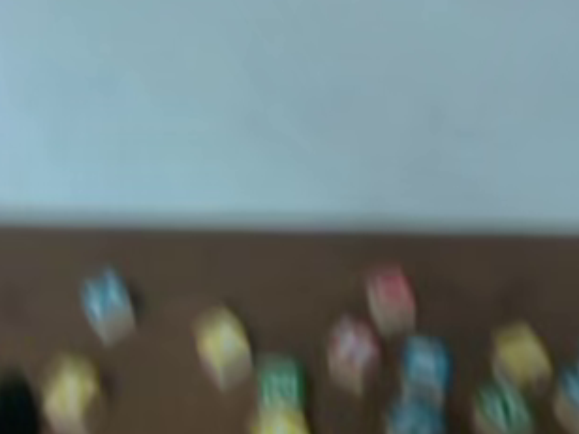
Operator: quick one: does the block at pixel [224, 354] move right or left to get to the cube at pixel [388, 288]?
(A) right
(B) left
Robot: A
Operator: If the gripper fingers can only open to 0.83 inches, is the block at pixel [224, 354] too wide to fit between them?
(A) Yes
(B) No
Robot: A
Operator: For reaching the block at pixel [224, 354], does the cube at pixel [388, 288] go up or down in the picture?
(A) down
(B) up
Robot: A
